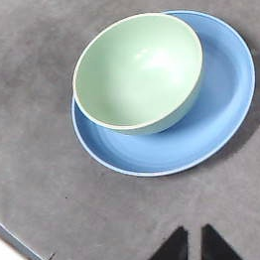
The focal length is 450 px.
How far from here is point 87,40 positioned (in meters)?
0.566

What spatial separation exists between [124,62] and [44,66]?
0.125m

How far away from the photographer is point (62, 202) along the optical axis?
477mm

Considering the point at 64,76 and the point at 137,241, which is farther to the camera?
the point at 64,76

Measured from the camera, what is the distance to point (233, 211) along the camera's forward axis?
401 mm

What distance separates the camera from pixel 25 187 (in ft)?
1.648

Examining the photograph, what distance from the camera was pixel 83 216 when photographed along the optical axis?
0.460 m

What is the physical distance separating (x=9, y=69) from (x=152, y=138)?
0.752ft

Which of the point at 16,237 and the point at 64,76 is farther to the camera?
the point at 64,76

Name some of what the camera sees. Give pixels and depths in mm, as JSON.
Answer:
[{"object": "bowl", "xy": [137, 71], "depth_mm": 494}, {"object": "plate", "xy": [227, 86], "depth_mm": 454}]

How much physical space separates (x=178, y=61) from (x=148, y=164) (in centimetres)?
11.5

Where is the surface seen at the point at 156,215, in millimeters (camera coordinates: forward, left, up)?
(430, -25, -82)

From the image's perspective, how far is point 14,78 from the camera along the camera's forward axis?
0.581m

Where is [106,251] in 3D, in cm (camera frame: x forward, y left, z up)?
(43.4, 2.2, -11.6)

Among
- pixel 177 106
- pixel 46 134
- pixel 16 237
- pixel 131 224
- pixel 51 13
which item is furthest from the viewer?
pixel 51 13

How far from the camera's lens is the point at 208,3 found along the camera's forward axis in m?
0.522

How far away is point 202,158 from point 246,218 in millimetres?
69

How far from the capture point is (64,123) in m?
0.522
